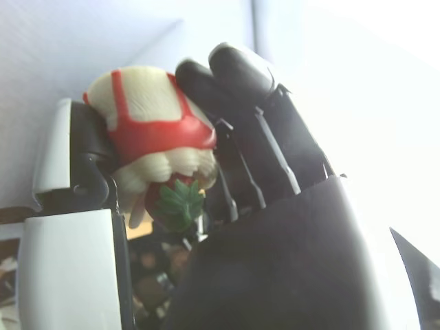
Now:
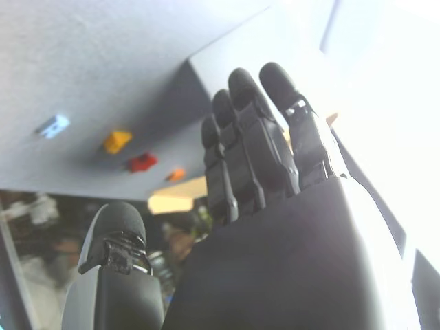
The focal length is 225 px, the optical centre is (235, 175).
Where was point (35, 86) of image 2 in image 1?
out of view
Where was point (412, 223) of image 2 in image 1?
[381, 207]
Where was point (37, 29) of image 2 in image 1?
out of view
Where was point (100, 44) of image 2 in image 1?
out of view
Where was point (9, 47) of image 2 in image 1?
out of view
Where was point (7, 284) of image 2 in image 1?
out of view
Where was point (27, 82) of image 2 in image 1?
out of view
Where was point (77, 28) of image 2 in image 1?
out of view
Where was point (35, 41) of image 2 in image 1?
out of view
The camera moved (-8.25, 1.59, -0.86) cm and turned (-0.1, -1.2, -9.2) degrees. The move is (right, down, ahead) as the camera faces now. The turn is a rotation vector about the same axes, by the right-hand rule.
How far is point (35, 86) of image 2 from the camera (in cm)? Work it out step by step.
Same point in image 1: out of view, so can't triangulate
Depth ≈ 23.3 cm
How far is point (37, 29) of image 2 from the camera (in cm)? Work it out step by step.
Same point in image 1: out of view, so can't triangulate
Depth ≈ 18.9 cm
